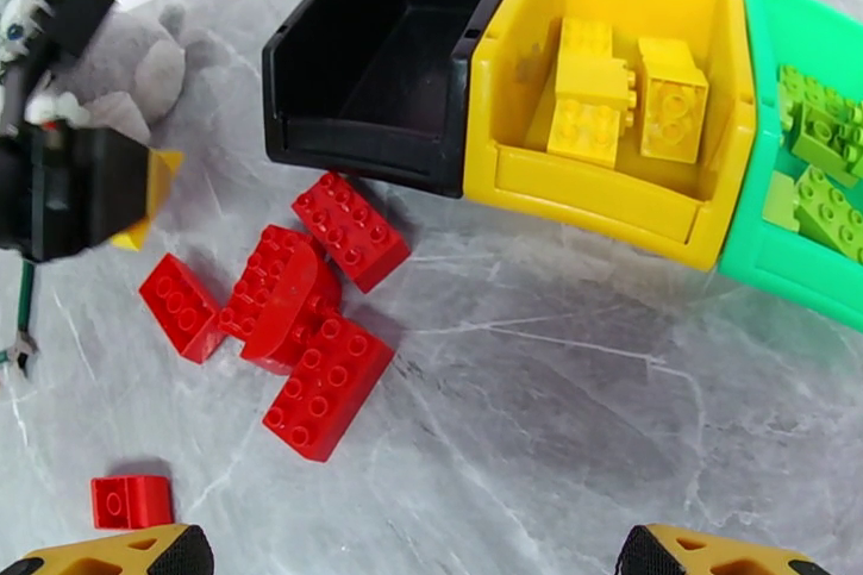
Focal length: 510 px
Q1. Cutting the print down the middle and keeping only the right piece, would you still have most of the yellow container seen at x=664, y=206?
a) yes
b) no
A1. a) yes

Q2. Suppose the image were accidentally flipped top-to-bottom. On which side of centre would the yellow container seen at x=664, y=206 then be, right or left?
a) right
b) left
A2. a) right

